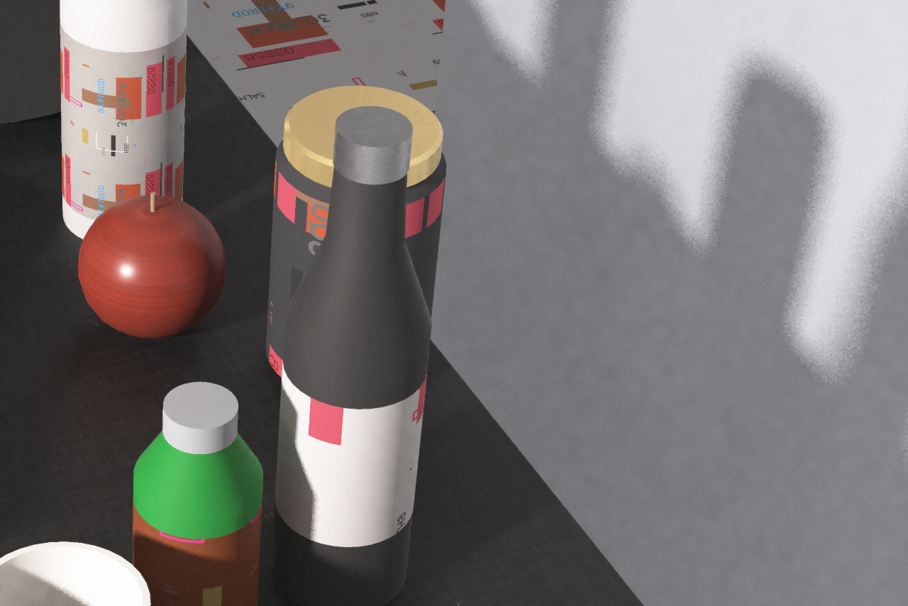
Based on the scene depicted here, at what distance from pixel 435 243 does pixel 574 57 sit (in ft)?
1.81

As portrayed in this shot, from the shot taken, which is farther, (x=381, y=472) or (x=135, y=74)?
(x=135, y=74)

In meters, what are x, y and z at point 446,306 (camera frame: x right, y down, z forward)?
(-0.006, 0.003, 1.906)

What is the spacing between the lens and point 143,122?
118.1 cm

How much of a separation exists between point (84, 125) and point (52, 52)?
0.651 ft

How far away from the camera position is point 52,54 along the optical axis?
1.37 metres

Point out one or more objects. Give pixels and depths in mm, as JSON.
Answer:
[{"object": "bottle", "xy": [198, 504], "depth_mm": 938}]

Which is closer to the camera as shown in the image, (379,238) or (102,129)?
(379,238)

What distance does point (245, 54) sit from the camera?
3.11 metres

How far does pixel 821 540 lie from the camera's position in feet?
4.85

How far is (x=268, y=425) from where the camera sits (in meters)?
1.12

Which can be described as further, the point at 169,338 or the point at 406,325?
the point at 169,338

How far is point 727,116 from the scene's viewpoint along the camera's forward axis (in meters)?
1.47

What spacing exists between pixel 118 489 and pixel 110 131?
20.5cm

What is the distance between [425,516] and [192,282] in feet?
0.54

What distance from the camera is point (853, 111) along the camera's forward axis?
1.35m

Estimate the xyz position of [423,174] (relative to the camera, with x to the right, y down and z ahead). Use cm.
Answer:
(-1.4, -5.8, 107.1)

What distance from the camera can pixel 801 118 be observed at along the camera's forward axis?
4.590ft
